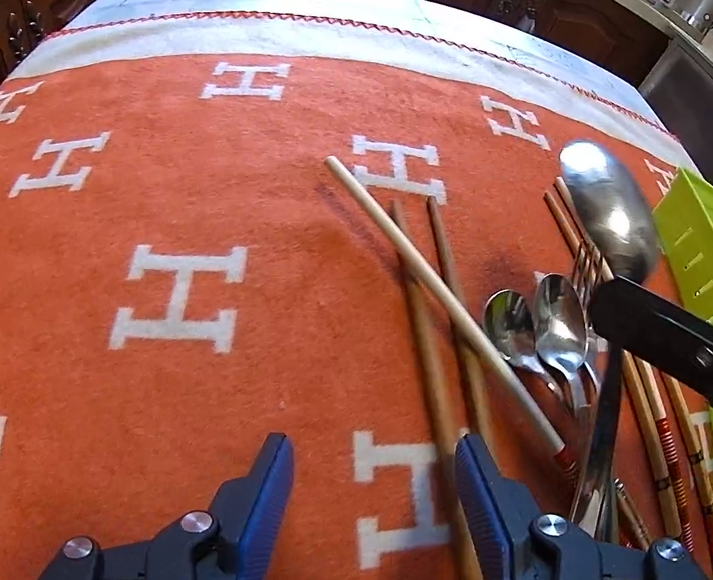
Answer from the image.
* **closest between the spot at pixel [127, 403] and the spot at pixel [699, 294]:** The spot at pixel [127, 403].
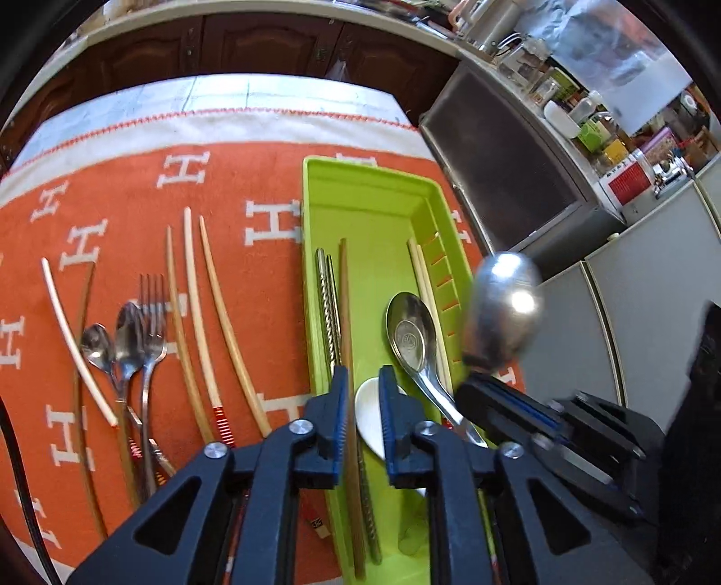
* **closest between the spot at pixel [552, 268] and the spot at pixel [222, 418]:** The spot at pixel [222, 418].
